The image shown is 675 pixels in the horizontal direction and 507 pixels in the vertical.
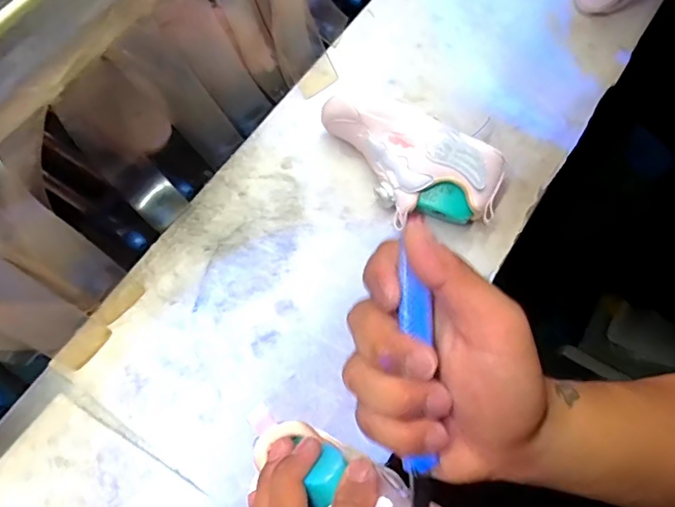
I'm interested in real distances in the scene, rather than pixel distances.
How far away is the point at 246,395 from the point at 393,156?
251mm

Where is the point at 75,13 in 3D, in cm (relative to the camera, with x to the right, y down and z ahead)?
(-16.4, -15.0, 32.5)

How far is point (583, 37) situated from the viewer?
544 mm

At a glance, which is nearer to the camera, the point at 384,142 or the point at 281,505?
the point at 281,505

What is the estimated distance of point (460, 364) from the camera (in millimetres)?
227

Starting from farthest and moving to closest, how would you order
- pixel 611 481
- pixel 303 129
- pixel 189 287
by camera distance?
pixel 303 129 → pixel 189 287 → pixel 611 481

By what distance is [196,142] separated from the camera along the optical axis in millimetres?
518

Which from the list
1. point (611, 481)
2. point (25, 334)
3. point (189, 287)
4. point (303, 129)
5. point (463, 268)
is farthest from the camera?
point (303, 129)

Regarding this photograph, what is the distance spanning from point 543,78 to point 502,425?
1.458ft

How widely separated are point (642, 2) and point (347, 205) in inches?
15.58

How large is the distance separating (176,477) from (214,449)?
3.6cm

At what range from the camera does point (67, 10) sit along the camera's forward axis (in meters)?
0.32

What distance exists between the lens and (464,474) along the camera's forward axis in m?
0.25

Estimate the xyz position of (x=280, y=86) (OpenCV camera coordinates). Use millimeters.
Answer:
(-63, -186, 560)

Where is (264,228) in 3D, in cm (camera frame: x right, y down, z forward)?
(-7.2, -2.5, 49.8)

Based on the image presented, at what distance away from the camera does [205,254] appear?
1.611 feet

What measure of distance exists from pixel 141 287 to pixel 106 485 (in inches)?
6.70

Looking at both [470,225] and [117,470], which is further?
[470,225]

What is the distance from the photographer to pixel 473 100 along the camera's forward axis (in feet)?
1.77

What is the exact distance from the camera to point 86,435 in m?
0.44

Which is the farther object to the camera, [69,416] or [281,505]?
[69,416]

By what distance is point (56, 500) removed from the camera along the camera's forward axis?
0.42 meters

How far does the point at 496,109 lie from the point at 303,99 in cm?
21.3
